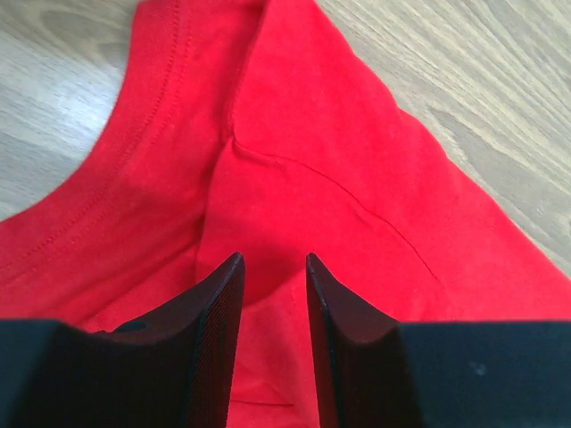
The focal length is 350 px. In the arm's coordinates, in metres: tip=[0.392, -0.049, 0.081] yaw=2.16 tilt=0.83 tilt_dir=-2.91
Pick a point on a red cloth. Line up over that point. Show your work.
Red cloth: pixel (252, 140)
Spot straight below the gripper: (242, 241)
Gap right in the image ≈ 0.007 m
Gap up in the image ≈ 0.057 m
Image right, in the arm's axes = (cos(yaw), sin(yaw)) = (cos(2.16), sin(2.16)) = (-0.556, 0.831)
Image up, in the arm's axes = (-sin(yaw), cos(yaw)) = (-0.831, -0.556)
Move = gap right × image right + gap up × image up = 0.007 × (-0.556, 0.831) + 0.057 × (-0.831, -0.556) = (-0.051, -0.026) m
New position = tip + move = (0.392, -0.049) + (-0.051, -0.026) = (0.341, -0.075) m
Distance to move = √((-0.051)² + (-0.026)²) = 0.057 m
Lined up to begin with (within 0.02 m)? 0.057 ≥ 0.02, so no
